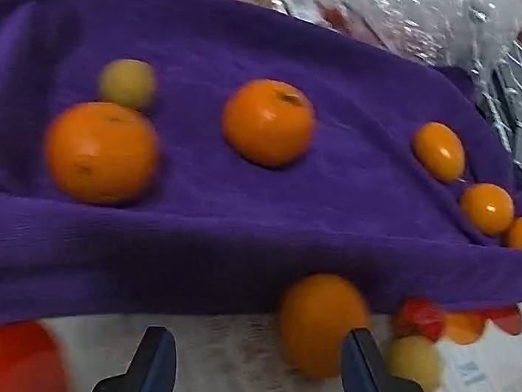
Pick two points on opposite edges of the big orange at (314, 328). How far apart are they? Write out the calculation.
True size ≈ 3.4 cm
Endpoints: (291, 365), (345, 280)
Size in the image = √((345 − 291)² + (365 − 280)²) = 101 px
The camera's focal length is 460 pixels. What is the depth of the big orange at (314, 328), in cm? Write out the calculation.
Distance from the camera = focal length × true size ÷ size in the image = 460 × 3.4 ÷ 101 = 15.5 cm
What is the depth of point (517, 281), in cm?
22.0
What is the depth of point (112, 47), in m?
0.25
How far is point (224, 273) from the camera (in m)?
0.14
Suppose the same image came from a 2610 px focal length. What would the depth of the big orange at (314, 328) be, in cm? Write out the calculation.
Distance from the camera = focal length × true size ÷ size in the image = 2610 × 3.4 ÷ 101 = 87.9 cm
